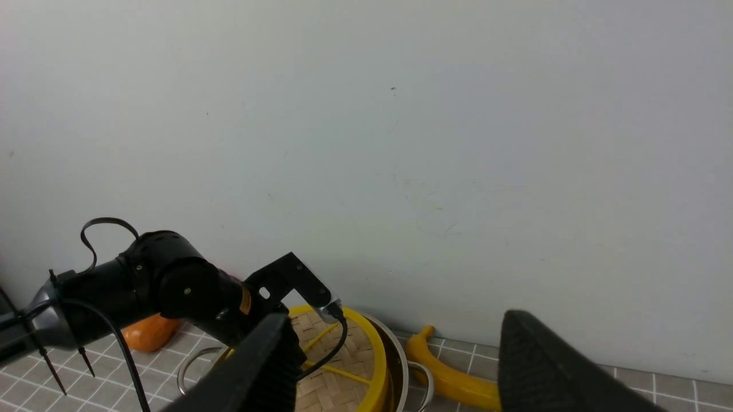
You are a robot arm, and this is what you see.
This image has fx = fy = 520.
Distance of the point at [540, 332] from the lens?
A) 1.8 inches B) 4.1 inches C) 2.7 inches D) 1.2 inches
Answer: B)
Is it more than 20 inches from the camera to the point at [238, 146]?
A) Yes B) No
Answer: A)
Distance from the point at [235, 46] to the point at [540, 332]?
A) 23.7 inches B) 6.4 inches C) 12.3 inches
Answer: A)
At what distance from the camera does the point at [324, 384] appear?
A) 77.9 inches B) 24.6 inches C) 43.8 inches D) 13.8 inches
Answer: B)
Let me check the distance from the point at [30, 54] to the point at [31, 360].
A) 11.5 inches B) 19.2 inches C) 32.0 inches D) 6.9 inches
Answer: B)
